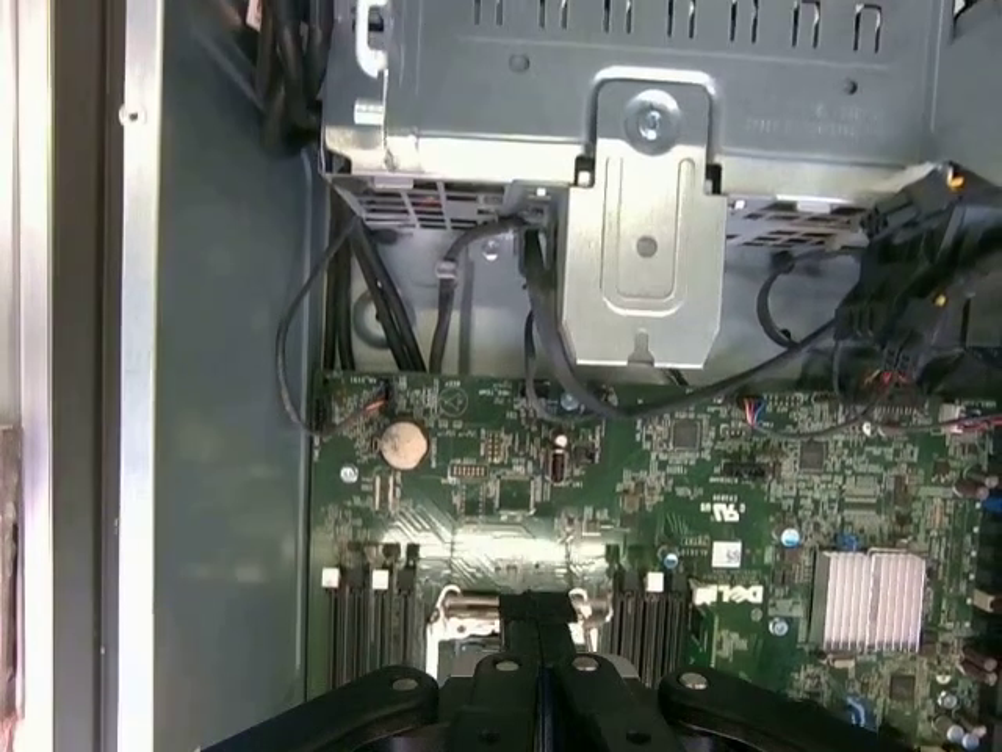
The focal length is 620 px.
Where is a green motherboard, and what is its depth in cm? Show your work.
Position in the image: (512, 500)
Endpoints: (310, 528), (973, 583)
Size in pixels = √((973 - 310)² + (583 - 528)²) = 665 px
Actual size ≈ 30.7 cm
Depth = focal length × actual size / size in pixels = 620 × 30.7 / 665 = 28.6 cm
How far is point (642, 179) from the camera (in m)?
0.187
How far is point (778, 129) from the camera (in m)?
0.188
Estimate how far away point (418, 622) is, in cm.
27.7
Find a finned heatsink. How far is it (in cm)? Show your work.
Position in the image: (868, 594)
Endpoints: (813, 601), (921, 601)
Size in pixels = 921 - 813 = 108 px
Actual size ≈ 4.8 cm
Depth = focal length × actual size / size in pixels = 620 × 4.8 / 108 = 27.6 cm
